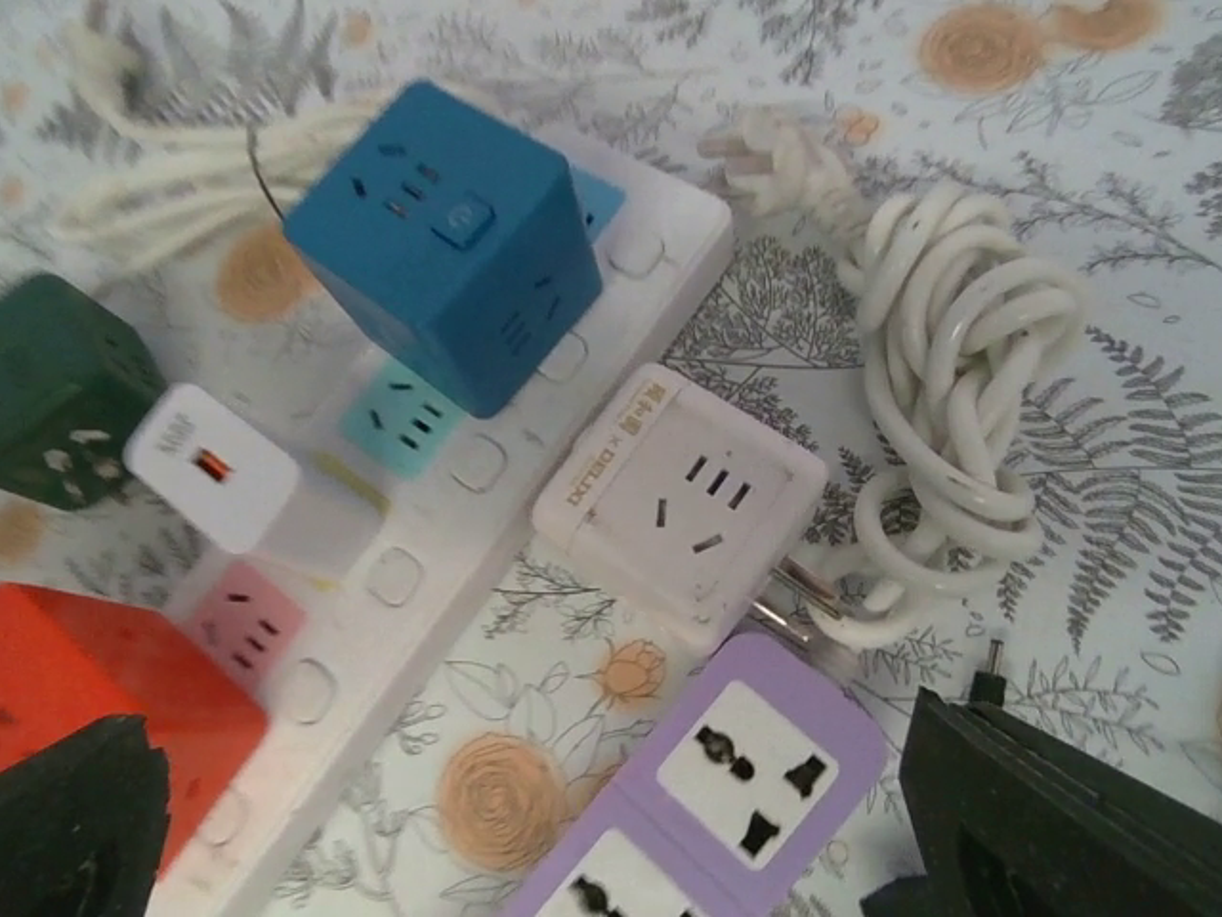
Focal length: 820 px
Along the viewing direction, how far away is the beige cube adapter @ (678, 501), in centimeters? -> Maybe 20.5 centimeters.
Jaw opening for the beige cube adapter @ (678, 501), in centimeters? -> The beige cube adapter @ (678, 501): about 5.8 centimeters.
